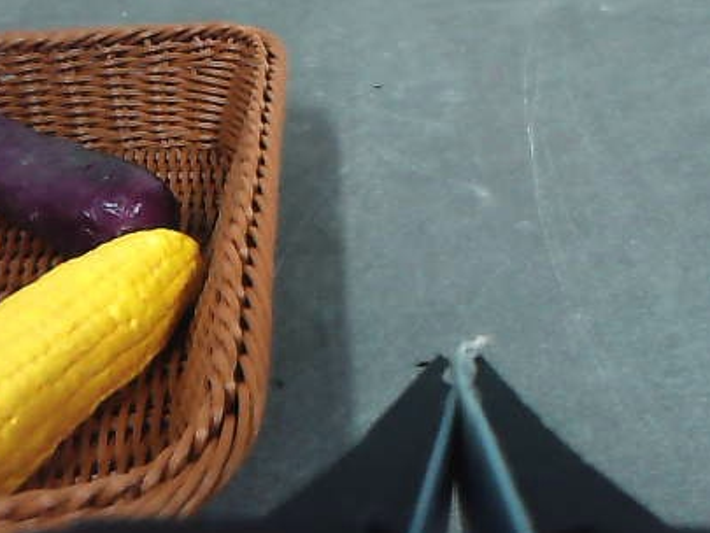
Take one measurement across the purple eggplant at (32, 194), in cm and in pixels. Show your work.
True size ≈ 3.8 cm
Opposite edges: (20, 225), (56, 137)
Size in the image = sqrt((56 - 20)^2 + (225 - 137)^2) = 95 px
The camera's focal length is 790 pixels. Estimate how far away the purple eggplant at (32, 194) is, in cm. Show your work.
Distance from the camera = focal length * true size / size in the image = 790 * 3.8 / 95 = 31.6 cm
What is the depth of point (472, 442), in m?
0.108
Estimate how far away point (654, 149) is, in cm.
42.9
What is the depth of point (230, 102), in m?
0.389
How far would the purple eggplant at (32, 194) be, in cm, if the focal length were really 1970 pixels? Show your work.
Distance from the camera = focal length * true size / size in the image = 1970 * 3.8 / 95 = 78.8 cm
